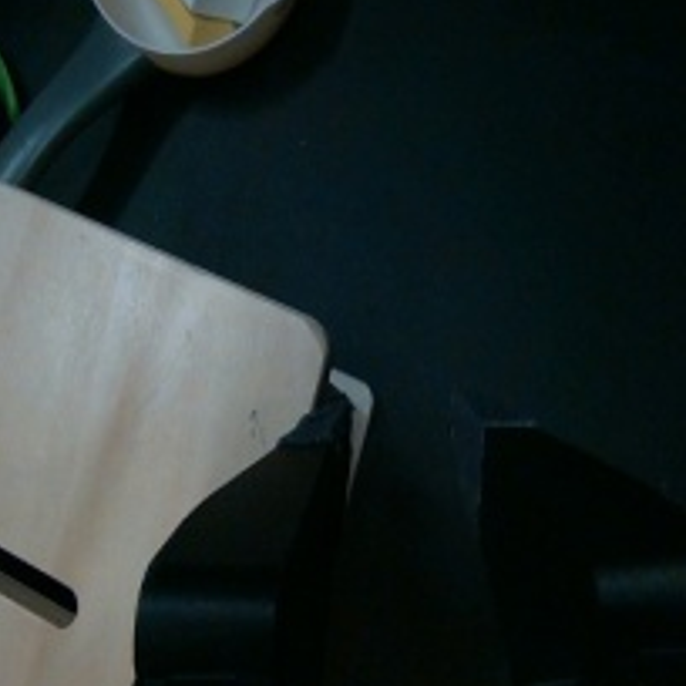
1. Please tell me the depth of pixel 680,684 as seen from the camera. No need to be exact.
7 centimetres
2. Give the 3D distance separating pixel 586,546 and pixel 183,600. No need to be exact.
6 centimetres
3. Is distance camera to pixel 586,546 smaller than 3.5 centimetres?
No
